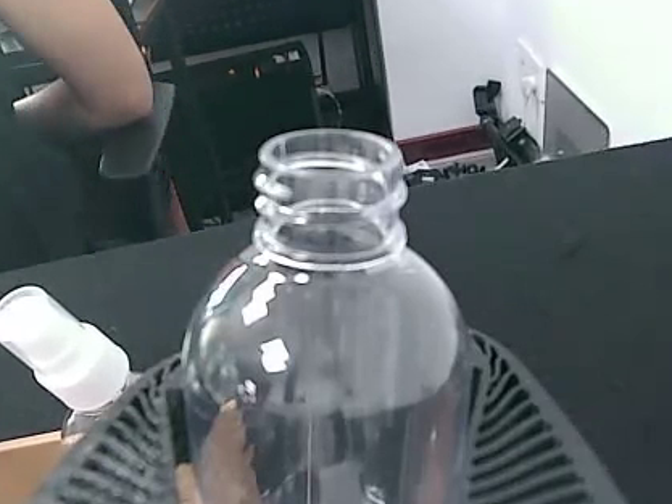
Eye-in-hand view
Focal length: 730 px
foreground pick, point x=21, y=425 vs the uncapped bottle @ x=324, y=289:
the uncapped bottle @ x=324, y=289
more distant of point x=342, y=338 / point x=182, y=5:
point x=182, y=5
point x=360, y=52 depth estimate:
162 cm
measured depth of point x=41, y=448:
29 cm
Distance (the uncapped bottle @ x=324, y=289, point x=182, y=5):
150 cm
